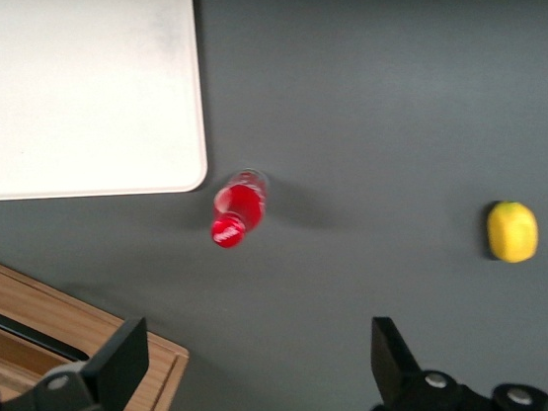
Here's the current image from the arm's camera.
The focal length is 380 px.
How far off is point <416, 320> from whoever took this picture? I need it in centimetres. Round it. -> 54 cm
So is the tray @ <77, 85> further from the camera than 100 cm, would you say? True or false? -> False
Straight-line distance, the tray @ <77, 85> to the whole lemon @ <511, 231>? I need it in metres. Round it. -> 0.57 m
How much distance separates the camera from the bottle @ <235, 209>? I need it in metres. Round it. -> 0.35 m
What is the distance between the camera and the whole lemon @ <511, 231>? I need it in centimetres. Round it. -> 47 cm
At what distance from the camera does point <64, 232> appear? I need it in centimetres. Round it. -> 52 cm
